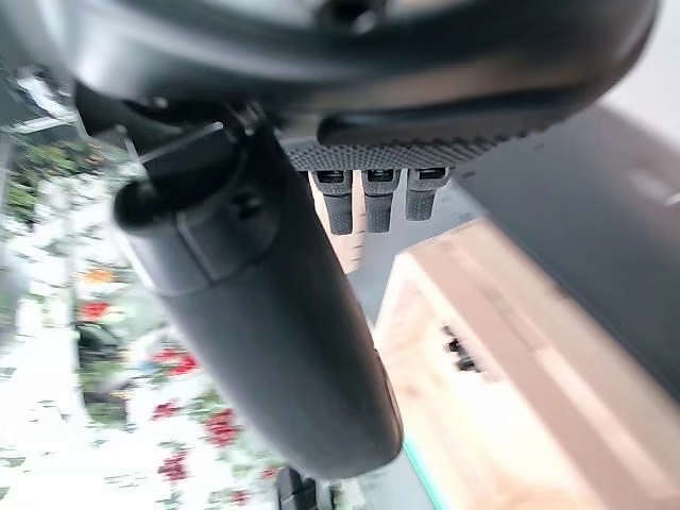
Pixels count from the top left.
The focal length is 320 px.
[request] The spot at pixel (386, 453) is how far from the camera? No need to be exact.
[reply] approx. 8 cm
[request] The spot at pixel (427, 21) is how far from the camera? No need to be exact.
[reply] approx. 4 cm
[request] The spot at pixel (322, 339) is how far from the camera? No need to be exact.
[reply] approx. 6 cm
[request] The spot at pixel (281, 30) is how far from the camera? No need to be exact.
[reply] approx. 4 cm
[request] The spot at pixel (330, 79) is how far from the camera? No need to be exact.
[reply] approx. 4 cm
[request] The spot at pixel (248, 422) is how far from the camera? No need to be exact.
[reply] approx. 7 cm
